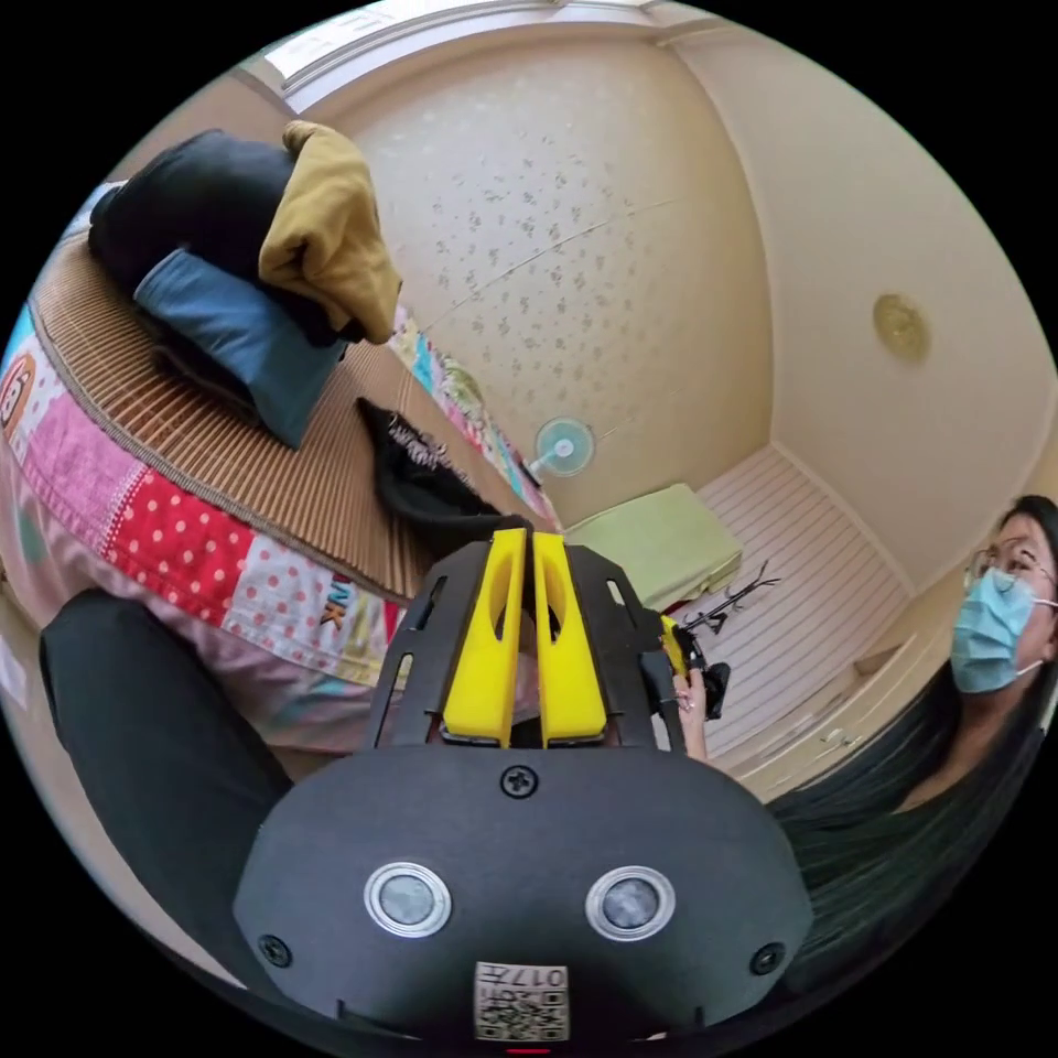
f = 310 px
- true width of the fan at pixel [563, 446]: 38cm
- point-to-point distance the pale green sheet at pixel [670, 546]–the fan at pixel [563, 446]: 143cm
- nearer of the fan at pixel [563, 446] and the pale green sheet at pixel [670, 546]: the fan
